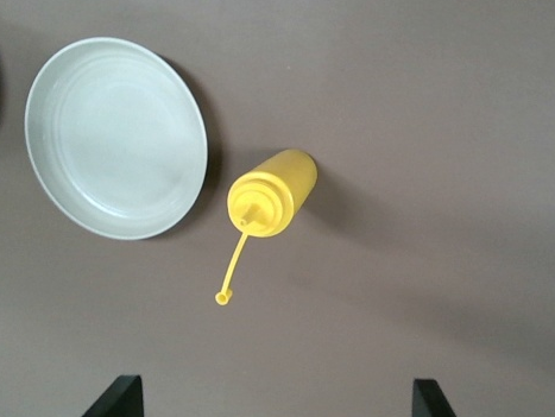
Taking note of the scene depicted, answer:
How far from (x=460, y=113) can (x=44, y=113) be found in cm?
40.9

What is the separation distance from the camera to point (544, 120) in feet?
1.257

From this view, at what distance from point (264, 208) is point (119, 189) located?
9.67 inches

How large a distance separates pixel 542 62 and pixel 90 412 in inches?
16.15

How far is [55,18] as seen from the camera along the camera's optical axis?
18.89 inches

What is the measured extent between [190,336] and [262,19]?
13.73 inches

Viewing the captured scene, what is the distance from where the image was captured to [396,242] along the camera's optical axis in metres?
0.441

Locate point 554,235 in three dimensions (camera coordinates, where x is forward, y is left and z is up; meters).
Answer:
(0.403, -0.255, -0.025)

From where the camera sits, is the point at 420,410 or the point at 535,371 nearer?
the point at 420,410

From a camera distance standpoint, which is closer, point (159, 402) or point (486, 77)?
point (486, 77)

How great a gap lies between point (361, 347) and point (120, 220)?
290 millimetres

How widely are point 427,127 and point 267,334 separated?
0.902 ft

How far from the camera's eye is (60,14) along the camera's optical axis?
47.7cm

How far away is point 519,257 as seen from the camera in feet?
1.361

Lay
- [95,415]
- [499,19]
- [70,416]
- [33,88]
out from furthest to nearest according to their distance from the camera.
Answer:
[70,416]
[33,88]
[499,19]
[95,415]

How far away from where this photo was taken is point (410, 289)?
44.9cm

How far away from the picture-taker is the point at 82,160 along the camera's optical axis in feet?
1.651

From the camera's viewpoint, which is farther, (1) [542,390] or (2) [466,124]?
(1) [542,390]

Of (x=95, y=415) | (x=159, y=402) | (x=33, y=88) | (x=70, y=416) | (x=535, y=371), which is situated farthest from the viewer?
(x=70, y=416)

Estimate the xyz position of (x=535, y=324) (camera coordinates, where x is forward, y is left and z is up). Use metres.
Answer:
(0.426, -0.252, -0.114)

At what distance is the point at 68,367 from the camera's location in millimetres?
591

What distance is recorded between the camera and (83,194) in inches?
20.03

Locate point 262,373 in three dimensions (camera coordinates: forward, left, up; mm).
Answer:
(521, 17, -189)
